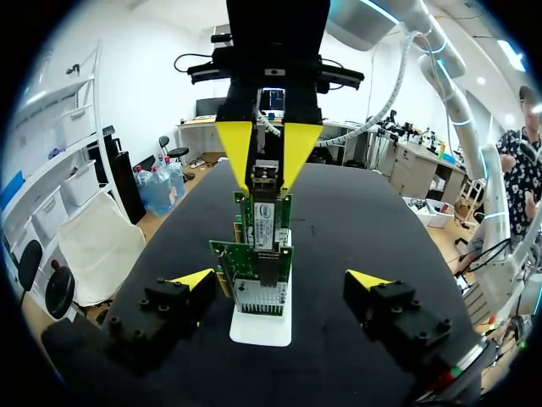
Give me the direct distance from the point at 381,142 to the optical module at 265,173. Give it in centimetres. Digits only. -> 263.6
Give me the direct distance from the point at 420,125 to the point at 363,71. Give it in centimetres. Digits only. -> 137.1
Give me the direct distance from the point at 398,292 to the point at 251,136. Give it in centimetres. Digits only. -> 12.2
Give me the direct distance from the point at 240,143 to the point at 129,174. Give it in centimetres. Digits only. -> 183.9
